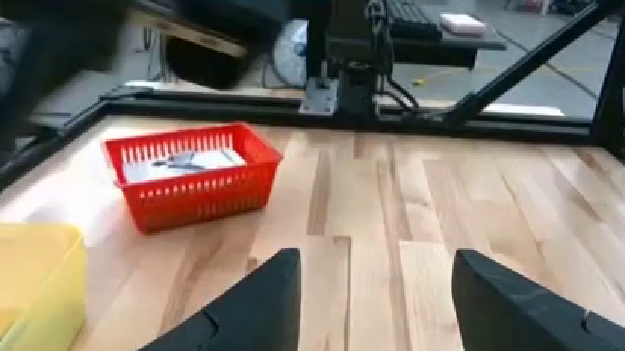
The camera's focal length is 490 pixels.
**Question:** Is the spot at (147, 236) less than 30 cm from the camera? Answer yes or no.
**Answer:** No

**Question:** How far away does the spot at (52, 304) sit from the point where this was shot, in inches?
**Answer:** 11.5 in

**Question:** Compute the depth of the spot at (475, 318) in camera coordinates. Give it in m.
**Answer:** 0.090 m

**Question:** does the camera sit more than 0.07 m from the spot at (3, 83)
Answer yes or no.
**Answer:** Yes

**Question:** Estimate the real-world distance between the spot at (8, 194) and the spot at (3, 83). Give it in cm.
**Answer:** 40.1 cm

